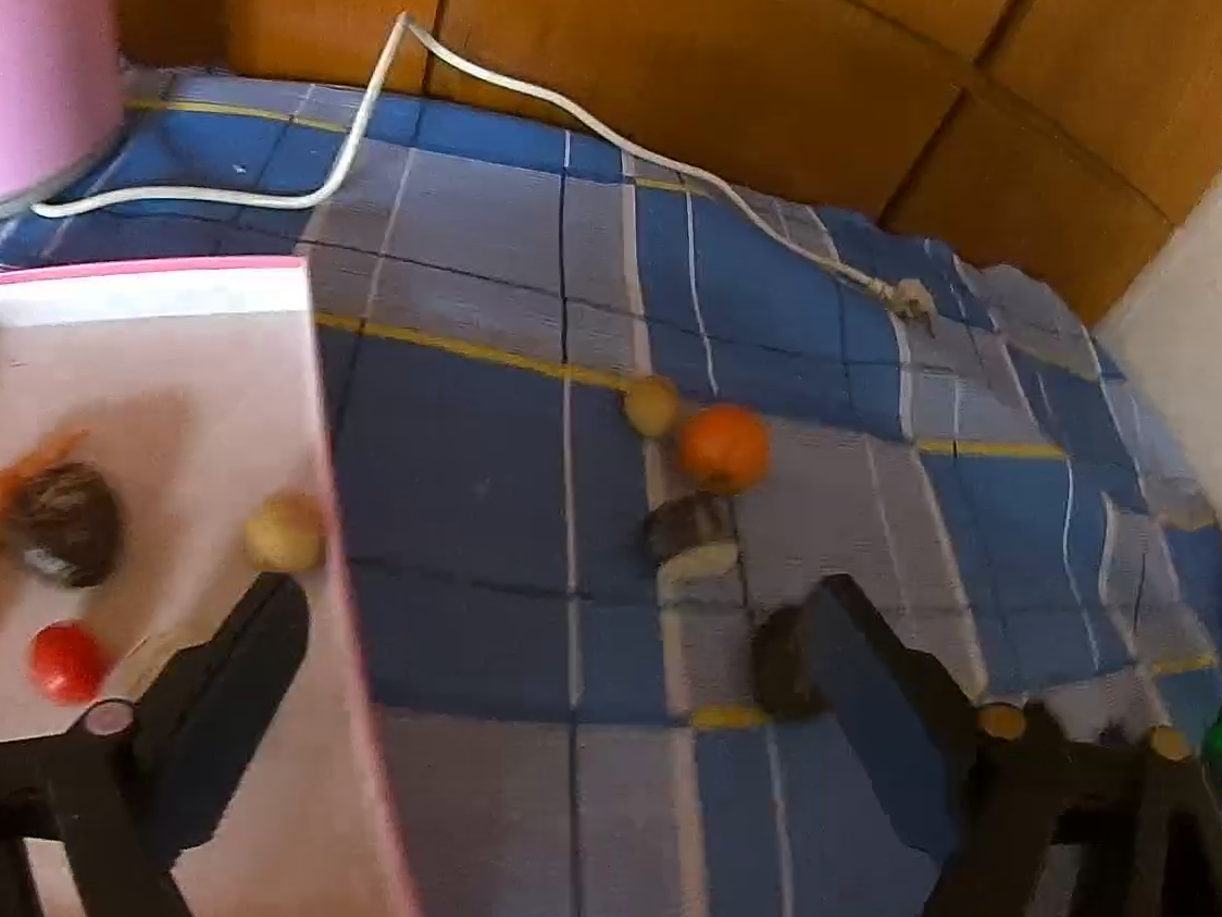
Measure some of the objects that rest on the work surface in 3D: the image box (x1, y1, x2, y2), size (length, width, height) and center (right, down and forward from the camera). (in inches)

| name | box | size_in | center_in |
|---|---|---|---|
| dark cylindrical vegetable piece | [1, 462, 122, 587] | [1.6, 1.5, 1.1] | [-6.7, 1.2, 6.3] |
| dark cylindrical vegetable piece | [644, 493, 738, 580] | [1.3, 1.0, 1.0] | [1.1, 1.3, 9.8] |

